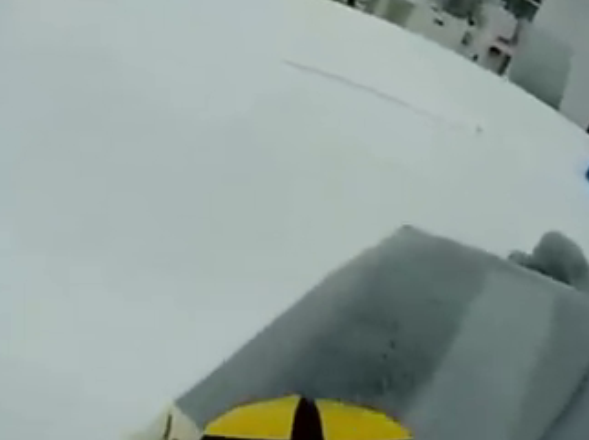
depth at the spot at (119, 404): 10 cm.
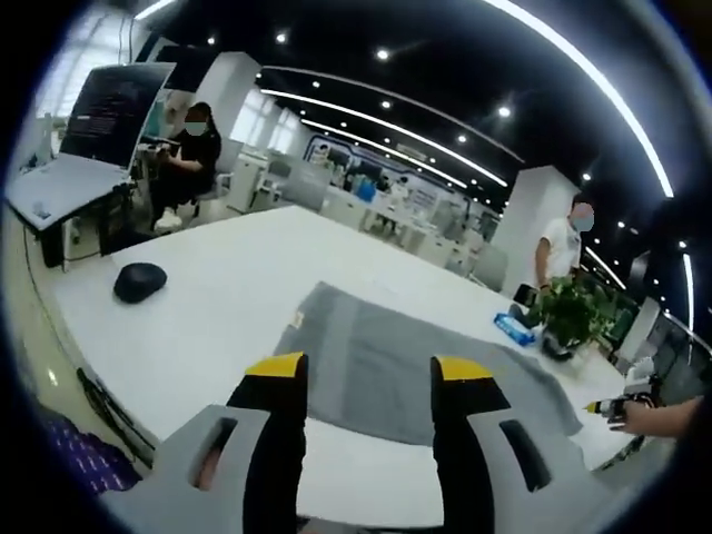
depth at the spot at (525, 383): 42 cm.
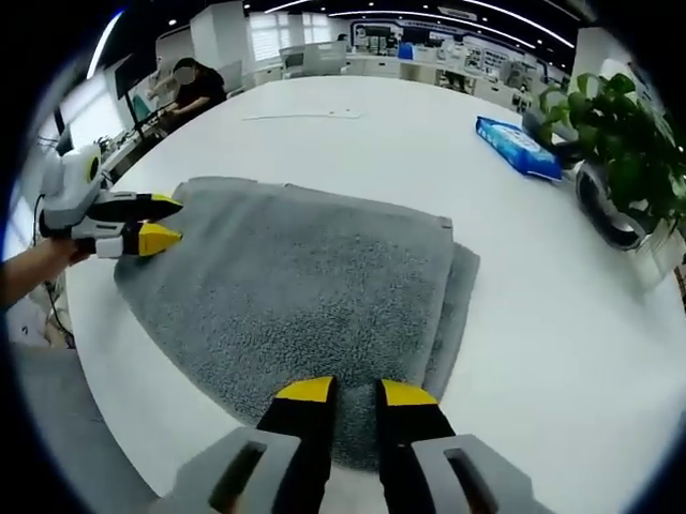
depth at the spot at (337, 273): 13 cm.
